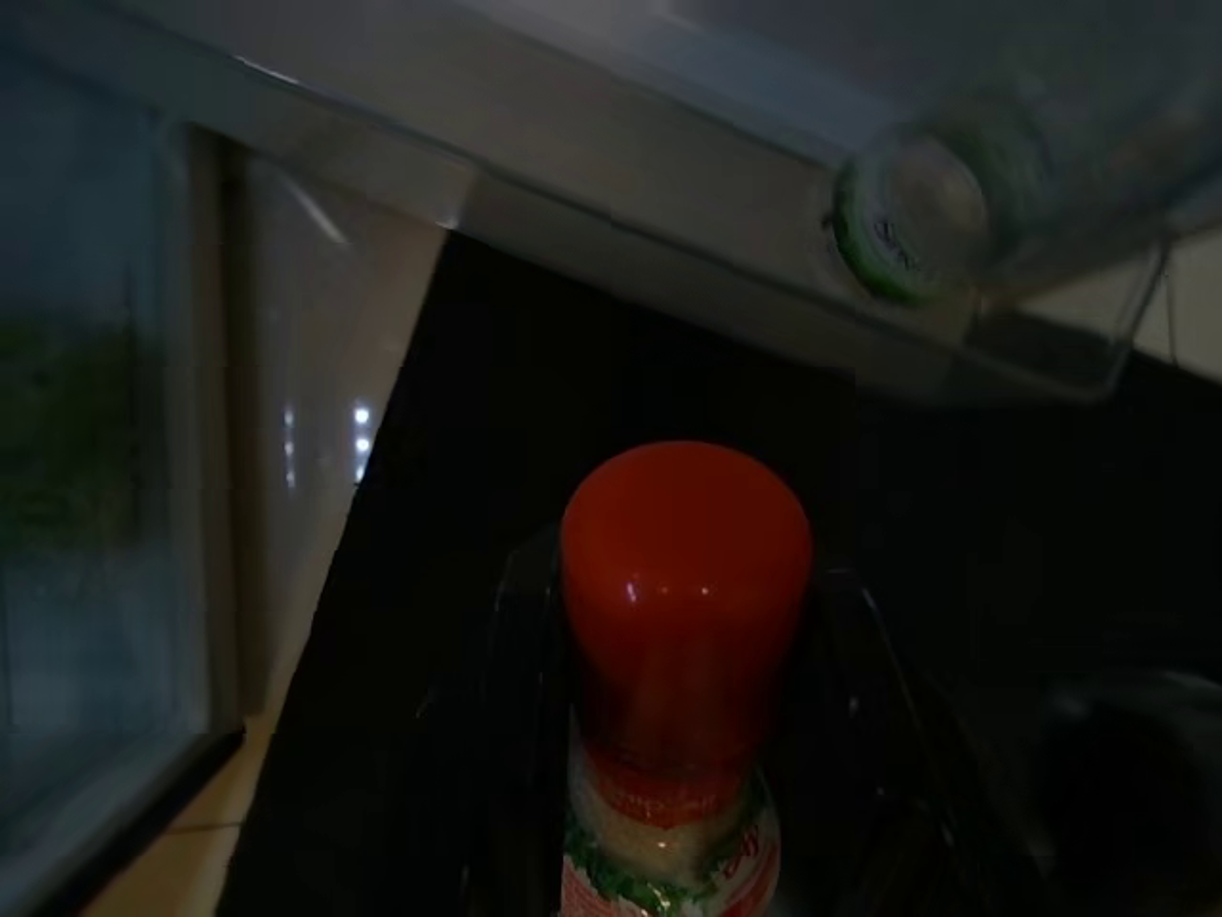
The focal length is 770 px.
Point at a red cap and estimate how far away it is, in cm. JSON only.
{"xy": [684, 539], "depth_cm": 7.2}
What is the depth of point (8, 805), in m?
0.359
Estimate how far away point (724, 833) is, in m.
0.090
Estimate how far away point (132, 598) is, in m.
0.468
